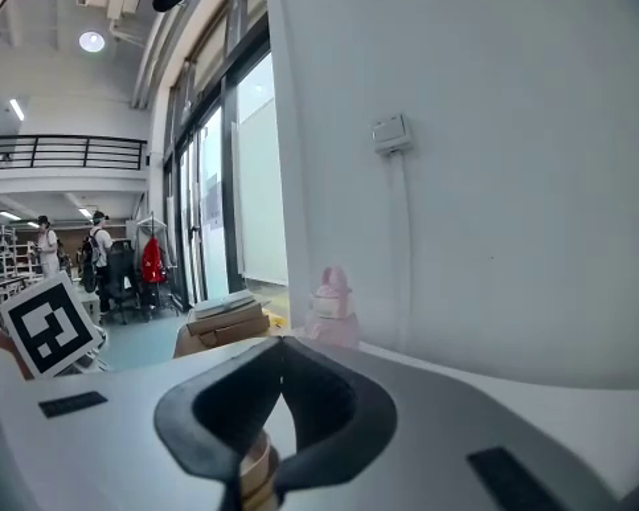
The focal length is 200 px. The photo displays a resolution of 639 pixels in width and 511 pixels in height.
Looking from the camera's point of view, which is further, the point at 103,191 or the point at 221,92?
the point at 103,191

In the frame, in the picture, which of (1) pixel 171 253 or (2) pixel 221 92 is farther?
(1) pixel 171 253

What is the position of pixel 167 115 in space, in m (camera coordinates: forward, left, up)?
(2.515, 2.740, 2.575)

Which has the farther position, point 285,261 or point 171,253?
point 171,253

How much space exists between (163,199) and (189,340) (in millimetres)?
3292

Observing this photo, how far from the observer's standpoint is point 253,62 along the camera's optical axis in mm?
1113

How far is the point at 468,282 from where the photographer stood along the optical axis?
0.38 m

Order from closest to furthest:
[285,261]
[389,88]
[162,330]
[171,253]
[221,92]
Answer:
1. [389,88]
2. [285,261]
3. [221,92]
4. [162,330]
5. [171,253]

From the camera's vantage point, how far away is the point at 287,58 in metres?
0.54

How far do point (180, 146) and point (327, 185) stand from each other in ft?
8.87

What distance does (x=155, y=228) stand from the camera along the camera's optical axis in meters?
2.08

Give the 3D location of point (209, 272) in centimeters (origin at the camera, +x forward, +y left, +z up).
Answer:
(179.6, 107.7, -18.1)

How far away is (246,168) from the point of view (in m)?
1.31

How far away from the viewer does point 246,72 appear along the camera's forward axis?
119.2 cm

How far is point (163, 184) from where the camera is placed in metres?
2.65

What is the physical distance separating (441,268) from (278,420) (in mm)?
413

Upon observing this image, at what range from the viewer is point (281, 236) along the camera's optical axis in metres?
1.16

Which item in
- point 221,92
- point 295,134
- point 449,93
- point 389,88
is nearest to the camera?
point 449,93

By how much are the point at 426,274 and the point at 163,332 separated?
2.74 metres

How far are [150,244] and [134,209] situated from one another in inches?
90.84

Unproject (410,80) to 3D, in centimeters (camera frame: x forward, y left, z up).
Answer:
(36.9, -23.8, 41.1)

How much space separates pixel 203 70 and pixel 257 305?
3316 mm

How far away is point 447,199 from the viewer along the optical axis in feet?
1.26
